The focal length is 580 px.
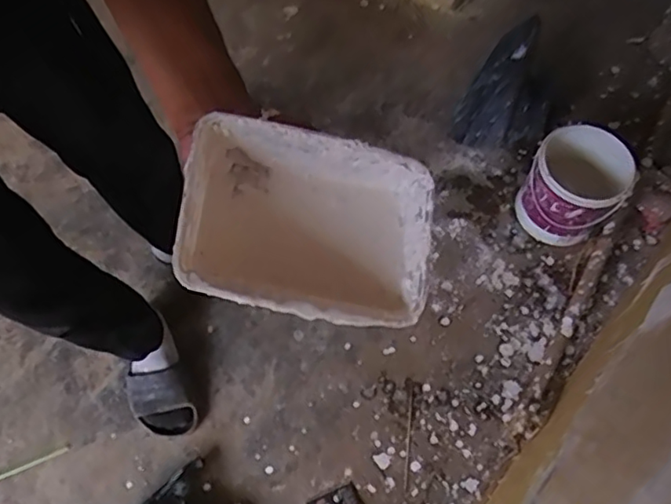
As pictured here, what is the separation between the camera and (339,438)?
104.6 centimetres

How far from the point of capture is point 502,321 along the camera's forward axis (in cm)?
113.8

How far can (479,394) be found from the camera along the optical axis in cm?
107.9

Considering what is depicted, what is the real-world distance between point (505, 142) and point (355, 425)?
0.685 m

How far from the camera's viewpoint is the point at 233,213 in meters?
0.428

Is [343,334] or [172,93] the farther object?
[343,334]

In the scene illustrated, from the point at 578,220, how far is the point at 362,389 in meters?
0.521

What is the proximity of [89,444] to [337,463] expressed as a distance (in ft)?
1.460

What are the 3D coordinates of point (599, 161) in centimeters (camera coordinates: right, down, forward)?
(50.8, -17.4, 110.3)

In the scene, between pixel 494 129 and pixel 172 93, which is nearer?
pixel 172 93

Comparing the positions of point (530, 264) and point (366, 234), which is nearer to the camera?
point (366, 234)

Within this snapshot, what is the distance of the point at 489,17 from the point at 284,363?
40.19 inches

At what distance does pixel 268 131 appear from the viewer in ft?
1.290

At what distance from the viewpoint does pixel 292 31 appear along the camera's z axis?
1.448 meters

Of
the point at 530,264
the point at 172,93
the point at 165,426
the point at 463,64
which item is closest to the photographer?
the point at 172,93

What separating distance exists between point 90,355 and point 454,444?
0.693 meters

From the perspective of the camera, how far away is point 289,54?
1.455m

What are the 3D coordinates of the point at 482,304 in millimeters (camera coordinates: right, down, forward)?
(296, 107, 1161)

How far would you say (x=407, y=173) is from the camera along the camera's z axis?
1.384 ft

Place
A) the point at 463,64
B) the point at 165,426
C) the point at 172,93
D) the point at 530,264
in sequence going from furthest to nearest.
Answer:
1. the point at 463,64
2. the point at 530,264
3. the point at 165,426
4. the point at 172,93

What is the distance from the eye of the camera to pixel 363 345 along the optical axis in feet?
3.630

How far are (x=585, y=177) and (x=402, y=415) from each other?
0.561m

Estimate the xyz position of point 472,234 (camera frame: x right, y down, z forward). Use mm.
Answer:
(287, -37, 1211)
